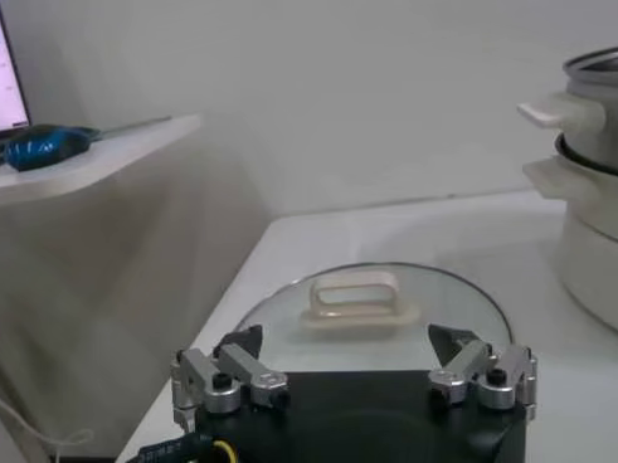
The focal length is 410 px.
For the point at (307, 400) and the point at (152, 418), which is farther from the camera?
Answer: point at (152, 418)
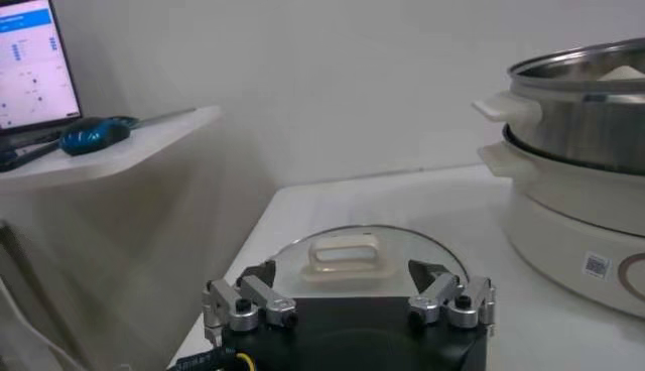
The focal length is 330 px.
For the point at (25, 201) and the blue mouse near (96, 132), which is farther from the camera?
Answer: point at (25, 201)
